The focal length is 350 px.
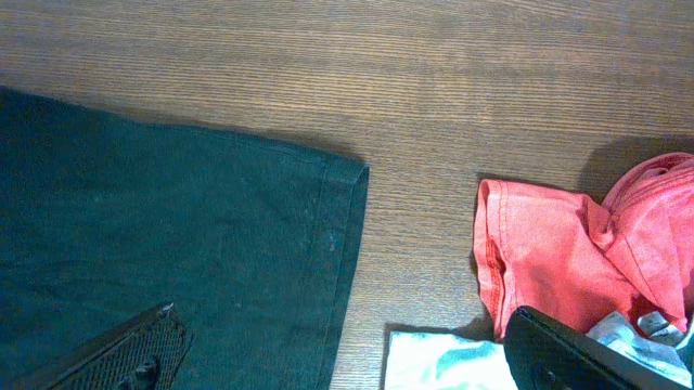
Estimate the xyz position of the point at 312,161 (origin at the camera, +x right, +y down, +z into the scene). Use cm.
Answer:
(-2.2, -2.3, 25.5)

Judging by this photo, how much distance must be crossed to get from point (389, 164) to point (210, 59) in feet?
0.513

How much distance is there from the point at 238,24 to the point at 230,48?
2.0 cm

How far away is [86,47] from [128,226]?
0.139 metres

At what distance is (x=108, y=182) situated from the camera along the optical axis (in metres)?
0.246

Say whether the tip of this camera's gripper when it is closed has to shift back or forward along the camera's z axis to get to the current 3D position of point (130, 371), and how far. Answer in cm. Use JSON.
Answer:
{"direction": "back", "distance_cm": 2.2}

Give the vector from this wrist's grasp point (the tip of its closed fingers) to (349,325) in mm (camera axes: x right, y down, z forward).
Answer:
(4, 59, 156)

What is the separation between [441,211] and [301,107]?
0.131 metres

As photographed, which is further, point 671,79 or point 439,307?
point 671,79

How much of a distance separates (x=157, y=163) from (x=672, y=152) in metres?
0.400

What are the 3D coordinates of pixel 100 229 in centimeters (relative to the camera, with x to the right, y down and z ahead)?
(-17.0, 2.5, 24.3)

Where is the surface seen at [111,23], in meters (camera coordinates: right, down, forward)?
(-0.175, -0.128, 0.262)

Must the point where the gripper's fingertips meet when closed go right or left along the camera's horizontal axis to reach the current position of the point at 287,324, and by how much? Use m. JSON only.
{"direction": "left", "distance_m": 0.039}

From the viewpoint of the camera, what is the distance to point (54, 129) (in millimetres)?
248

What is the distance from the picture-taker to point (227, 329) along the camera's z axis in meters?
0.243

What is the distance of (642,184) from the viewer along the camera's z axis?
24.6 cm

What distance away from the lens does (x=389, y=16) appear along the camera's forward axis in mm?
277

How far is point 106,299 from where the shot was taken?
239mm

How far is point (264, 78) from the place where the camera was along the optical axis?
0.265 m

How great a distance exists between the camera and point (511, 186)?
10.34 inches

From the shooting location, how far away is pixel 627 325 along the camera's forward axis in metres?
0.224

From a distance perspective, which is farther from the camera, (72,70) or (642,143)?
(642,143)

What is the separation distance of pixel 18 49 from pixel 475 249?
1.200 ft

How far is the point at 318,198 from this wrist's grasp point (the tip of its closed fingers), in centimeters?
16.3
